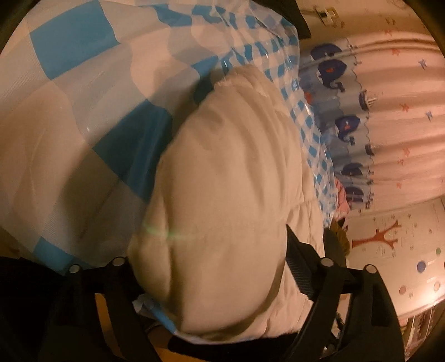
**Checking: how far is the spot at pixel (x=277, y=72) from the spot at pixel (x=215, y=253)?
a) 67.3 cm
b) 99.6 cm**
a) 67.3 cm

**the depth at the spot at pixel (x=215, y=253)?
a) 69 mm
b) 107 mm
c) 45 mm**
a) 69 mm

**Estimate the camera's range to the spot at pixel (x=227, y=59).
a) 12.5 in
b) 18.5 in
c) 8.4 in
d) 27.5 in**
c) 8.4 in

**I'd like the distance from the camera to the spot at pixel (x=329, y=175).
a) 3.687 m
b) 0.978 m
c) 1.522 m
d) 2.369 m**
b) 0.978 m

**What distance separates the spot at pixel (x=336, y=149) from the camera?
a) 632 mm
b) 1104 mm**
b) 1104 mm

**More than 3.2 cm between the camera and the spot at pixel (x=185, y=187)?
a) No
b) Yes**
b) Yes

